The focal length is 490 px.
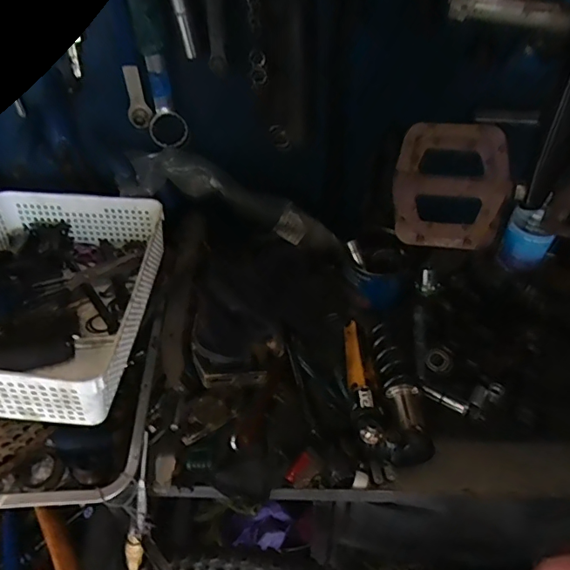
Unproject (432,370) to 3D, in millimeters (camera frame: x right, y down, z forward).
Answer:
(206, 120, 683)

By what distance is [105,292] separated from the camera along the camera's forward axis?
0.660m

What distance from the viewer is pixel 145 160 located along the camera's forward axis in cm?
69.3

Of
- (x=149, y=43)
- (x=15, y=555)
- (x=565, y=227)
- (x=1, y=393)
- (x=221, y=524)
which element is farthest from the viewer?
(x=221, y=524)

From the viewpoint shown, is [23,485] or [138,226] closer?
[23,485]

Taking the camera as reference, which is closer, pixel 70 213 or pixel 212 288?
pixel 212 288

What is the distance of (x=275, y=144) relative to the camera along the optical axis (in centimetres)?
69.0

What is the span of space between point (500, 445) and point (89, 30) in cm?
72.1

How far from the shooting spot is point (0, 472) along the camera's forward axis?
1.673ft

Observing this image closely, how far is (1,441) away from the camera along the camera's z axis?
525 millimetres

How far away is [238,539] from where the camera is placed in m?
1.036

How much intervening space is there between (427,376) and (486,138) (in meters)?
0.346

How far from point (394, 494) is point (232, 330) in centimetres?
27.1

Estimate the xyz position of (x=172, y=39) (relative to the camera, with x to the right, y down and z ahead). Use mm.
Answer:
(-139, -303, 605)

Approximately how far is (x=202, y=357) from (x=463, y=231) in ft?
1.067

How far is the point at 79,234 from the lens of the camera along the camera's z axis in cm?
73.7

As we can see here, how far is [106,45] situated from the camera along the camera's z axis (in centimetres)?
61.5

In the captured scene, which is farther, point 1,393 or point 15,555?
point 15,555

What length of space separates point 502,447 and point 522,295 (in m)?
0.237

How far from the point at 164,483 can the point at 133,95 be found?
497 mm

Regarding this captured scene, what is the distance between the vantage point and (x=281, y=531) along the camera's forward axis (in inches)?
40.27

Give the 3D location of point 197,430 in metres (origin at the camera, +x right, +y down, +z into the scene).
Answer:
(-0.104, 0.174, 0.584)

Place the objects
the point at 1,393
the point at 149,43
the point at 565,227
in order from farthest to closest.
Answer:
the point at 149,43, the point at 565,227, the point at 1,393
